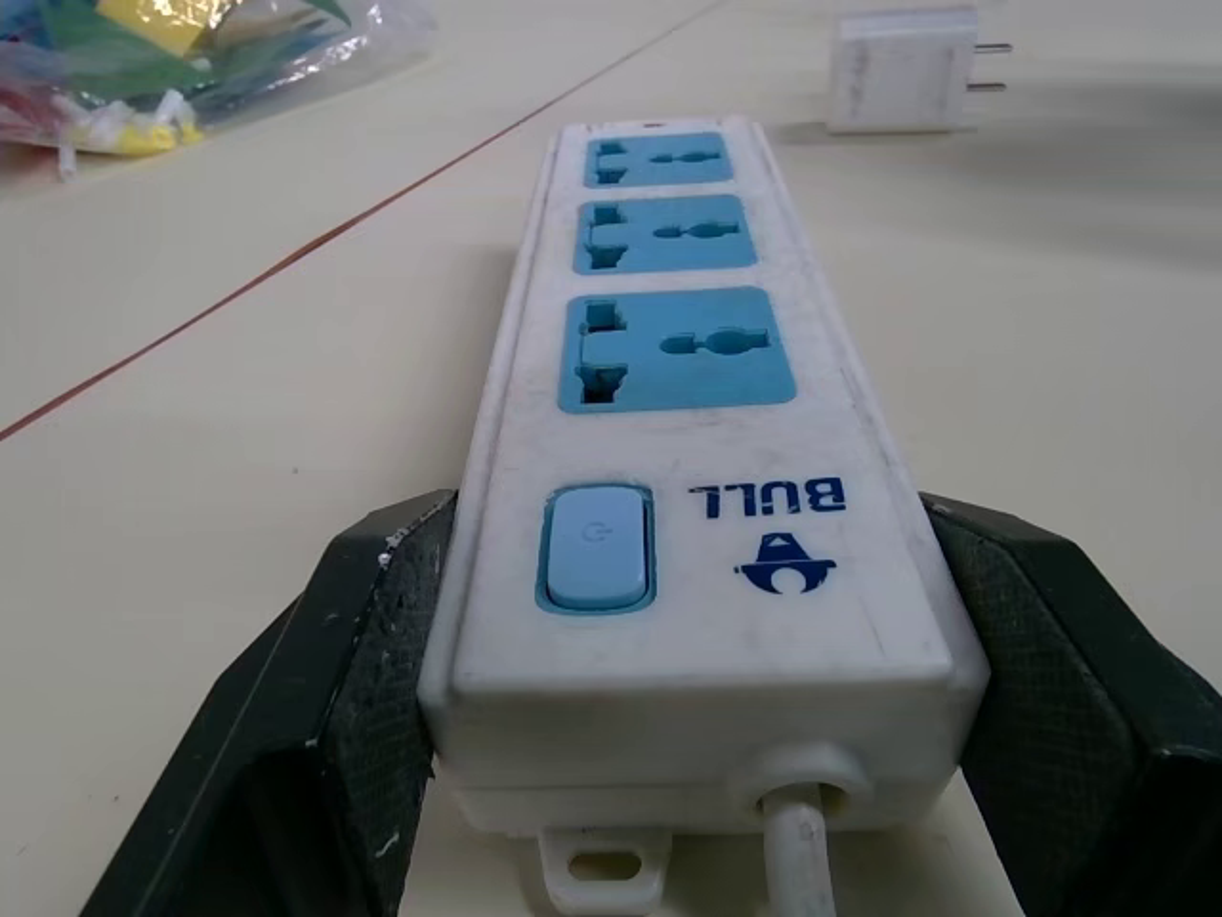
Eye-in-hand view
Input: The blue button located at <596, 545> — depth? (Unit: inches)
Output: approx. 3.3 inches
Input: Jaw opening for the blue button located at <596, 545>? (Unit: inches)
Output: approx. 0.4 inches
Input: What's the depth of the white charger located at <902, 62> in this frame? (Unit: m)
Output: approx. 0.263 metres
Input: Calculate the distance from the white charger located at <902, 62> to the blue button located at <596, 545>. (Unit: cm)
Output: approx. 25.6 centimetres
